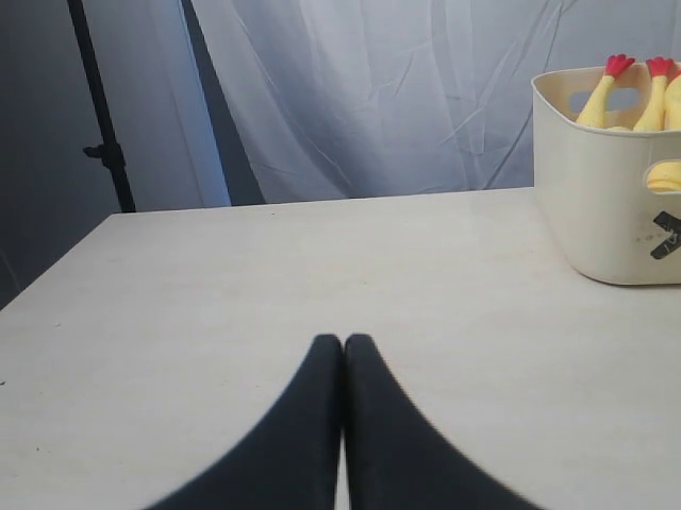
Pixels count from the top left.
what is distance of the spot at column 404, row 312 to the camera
Looking through the camera, the spot at column 404, row 312 is about 47 centimetres away.
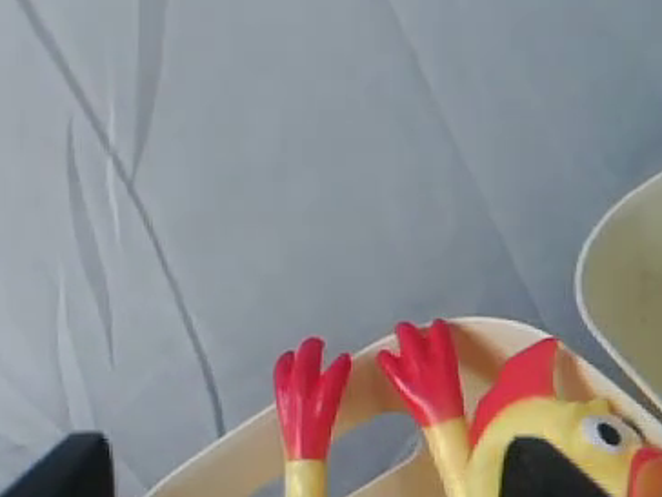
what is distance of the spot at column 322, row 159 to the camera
Looking through the camera, the spot at column 322, row 159 is about 41 centimetres away.
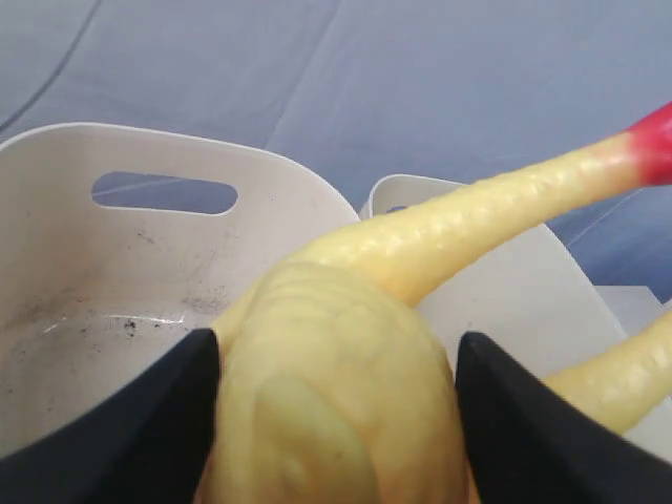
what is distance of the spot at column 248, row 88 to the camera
Looking through the camera, the spot at column 248, row 88 is about 41 centimetres away.
